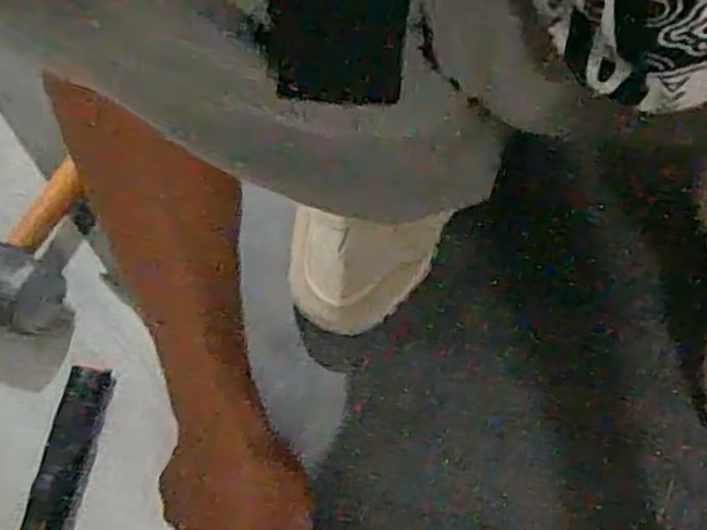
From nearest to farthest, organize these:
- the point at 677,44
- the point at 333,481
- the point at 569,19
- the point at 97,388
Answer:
the point at 677,44 → the point at 569,19 → the point at 333,481 → the point at 97,388

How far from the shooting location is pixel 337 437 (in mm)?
506

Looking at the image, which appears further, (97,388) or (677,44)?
(97,388)

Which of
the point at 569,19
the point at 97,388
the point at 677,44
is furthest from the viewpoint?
the point at 97,388

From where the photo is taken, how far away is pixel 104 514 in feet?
1.67

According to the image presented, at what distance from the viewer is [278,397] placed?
20.49 inches

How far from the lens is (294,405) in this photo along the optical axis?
0.52 meters

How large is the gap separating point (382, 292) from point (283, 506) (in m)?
0.17

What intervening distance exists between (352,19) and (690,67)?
4.59 inches

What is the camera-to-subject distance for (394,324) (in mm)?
534

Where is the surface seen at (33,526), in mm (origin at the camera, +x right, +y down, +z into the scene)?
(-218, 182, 491)

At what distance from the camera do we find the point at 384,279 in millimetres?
527

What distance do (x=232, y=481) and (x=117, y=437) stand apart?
0.11 metres

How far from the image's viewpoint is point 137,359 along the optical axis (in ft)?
1.84

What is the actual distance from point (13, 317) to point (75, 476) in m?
0.13

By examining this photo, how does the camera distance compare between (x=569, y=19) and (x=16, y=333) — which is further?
(x=16, y=333)

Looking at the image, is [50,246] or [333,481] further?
[50,246]

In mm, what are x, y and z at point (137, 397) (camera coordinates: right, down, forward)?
(-162, 104, 548)

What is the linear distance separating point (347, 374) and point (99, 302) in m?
0.21

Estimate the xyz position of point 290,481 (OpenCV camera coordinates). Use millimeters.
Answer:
(-44, 154, 486)

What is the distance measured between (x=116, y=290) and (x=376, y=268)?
0.21m

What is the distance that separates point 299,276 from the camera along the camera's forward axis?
53.8 cm

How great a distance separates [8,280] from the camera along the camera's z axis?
55.4 cm
